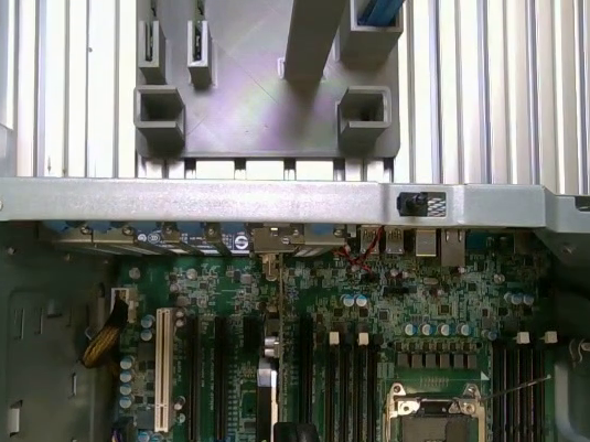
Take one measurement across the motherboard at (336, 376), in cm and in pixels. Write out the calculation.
Actual size ≈ 31.4 cm
Edge pixels: (119, 376), (546, 376)
Apparent size = 546 − 119 = 427 px
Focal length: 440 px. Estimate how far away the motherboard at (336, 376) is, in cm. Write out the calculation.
Distance = focal length × actual size / apparent size = 440 × 31.4 / 427 = 32.4 cm
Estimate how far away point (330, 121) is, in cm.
34.4
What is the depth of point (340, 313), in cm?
32.1
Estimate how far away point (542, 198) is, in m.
0.171
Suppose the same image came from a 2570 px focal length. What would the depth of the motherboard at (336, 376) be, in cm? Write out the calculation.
Distance = focal length × actual size / apparent size = 2570 × 31.4 / 427 = 189.0 cm
